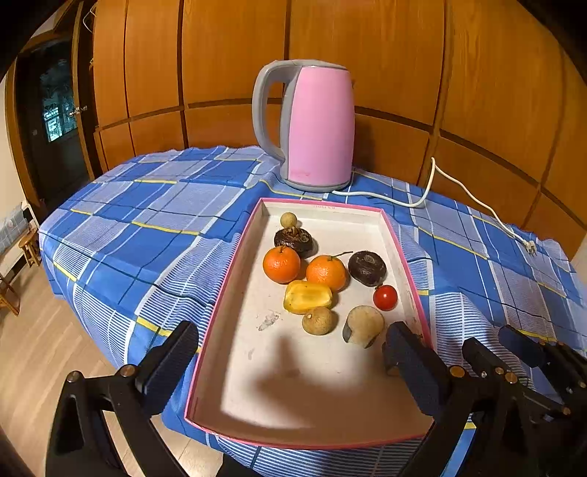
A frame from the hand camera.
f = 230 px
What depth does the camera see the surface at [352, 99] at (m)? Reply in plain English. I'd estimate 0.317 meters.
Is the surface at [295, 364] nearer to the point the photo was taken from than the surface at [468, 275]? (Y/N) Y
If I'm looking through this camera, how far away is the surface at [347, 89] (m)? Reply in plain English. 0.296 meters, roughly.
distance camera the surface at [316, 253]
(Unit: m) Reply in plain English. Depth: 0.279 meters.
Tell me how far into the scene the surface at [142, 353] sits, measured from the camera. (Unit: m) Reply in plain English. It's about 0.173 meters away.
